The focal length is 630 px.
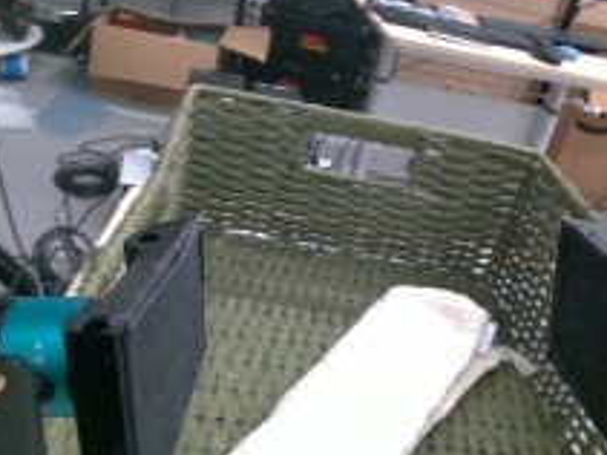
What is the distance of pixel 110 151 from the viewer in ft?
7.232

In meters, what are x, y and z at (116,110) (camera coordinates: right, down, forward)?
(-0.755, -0.471, 2.553)

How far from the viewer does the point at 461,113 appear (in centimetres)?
206.2

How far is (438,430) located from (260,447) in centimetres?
11.0

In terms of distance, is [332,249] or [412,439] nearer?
[412,439]

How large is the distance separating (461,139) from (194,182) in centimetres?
20.1

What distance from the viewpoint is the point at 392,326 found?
0.385 meters

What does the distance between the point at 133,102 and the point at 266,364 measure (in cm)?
245.9

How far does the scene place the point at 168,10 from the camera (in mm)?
3162

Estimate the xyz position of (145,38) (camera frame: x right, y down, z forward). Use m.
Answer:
(-0.627, -0.748, 2.501)

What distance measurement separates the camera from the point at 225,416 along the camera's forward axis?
333mm

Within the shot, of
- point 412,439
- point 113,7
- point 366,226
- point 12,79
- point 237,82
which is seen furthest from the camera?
point 113,7

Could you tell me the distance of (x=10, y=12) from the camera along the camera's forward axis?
2.769 meters

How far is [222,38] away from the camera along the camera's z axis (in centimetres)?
268.8

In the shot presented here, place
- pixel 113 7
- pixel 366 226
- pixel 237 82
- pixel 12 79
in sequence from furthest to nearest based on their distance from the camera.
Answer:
pixel 113 7
pixel 12 79
pixel 237 82
pixel 366 226

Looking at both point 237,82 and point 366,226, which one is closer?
point 366,226

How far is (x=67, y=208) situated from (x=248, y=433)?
163.6 centimetres

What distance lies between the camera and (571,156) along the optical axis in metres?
2.484

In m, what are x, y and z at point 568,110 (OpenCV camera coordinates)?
(1.033, -0.454, 2.407)

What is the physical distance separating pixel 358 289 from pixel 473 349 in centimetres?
10.5

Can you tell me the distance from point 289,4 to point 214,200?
260.7 centimetres

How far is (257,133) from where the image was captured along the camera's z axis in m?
0.456

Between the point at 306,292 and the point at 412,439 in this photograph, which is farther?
the point at 306,292
